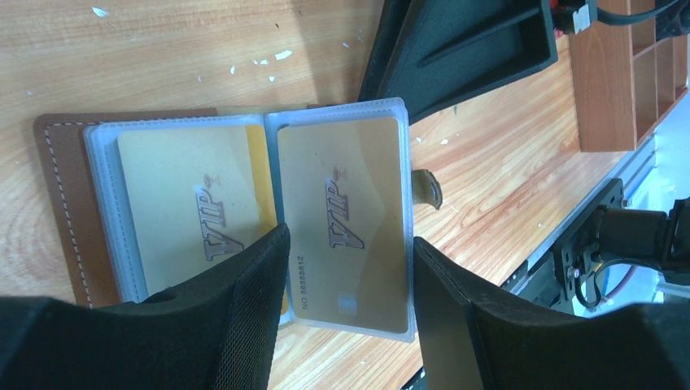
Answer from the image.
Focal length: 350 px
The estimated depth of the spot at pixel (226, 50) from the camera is 14.8 cm.
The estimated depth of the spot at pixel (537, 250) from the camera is 33.8 cm.
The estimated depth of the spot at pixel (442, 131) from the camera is 23.8 cm.
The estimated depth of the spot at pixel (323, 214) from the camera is 14.5 cm.
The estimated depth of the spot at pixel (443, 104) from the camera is 16.2 cm.
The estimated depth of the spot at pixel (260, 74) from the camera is 15.7 cm.
